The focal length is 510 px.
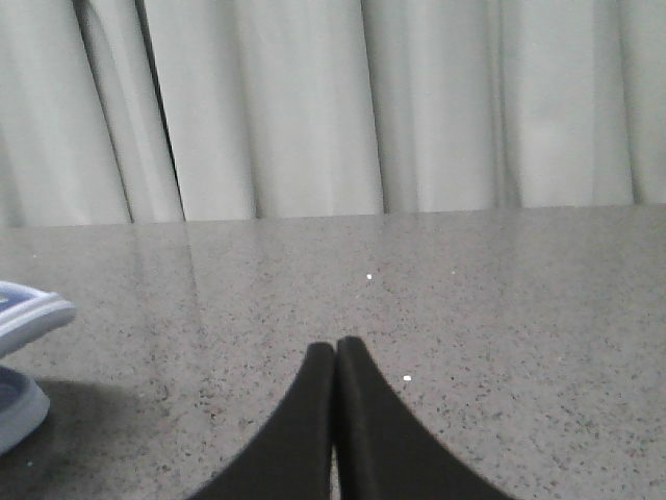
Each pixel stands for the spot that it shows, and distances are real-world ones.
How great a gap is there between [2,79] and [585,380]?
74.4cm

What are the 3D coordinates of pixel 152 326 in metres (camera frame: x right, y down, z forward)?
(-0.140, 0.066, 0.389)

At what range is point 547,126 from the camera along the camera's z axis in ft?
1.93

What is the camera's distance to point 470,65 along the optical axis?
575 mm

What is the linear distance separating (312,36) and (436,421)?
46.8 centimetres

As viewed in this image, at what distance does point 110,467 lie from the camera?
248mm

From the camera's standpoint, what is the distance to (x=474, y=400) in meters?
0.28

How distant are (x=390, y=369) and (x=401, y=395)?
0.03 metres

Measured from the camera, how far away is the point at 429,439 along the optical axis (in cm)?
7.4

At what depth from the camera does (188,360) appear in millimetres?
336

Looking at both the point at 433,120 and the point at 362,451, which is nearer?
the point at 362,451

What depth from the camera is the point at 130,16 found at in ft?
1.98

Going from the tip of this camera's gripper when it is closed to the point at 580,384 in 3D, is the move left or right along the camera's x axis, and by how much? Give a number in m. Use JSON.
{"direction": "right", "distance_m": 0.133}

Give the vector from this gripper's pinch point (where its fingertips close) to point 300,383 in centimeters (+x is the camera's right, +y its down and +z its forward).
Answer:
(-0.7, -0.6, -2.5)

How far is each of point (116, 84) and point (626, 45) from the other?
594mm

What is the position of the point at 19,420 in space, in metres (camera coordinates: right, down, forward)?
(-0.163, 0.093, 0.263)

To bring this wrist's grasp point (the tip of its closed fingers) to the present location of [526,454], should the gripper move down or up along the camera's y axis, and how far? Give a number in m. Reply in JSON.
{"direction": "down", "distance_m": 0.067}

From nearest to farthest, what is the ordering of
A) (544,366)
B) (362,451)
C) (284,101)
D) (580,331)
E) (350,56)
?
(362,451)
(544,366)
(580,331)
(350,56)
(284,101)

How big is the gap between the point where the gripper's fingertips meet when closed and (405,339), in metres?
0.23

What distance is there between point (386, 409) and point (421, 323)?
28.5cm

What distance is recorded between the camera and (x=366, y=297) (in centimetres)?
40.9

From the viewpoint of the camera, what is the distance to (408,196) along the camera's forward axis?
25.24 inches

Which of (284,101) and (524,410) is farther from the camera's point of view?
(284,101)

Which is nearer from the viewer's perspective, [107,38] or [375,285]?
[375,285]

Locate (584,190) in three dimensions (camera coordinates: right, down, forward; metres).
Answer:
(0.289, -0.057, 0.599)

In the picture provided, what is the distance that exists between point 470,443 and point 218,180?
489 millimetres

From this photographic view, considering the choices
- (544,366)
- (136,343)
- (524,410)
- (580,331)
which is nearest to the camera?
(524,410)
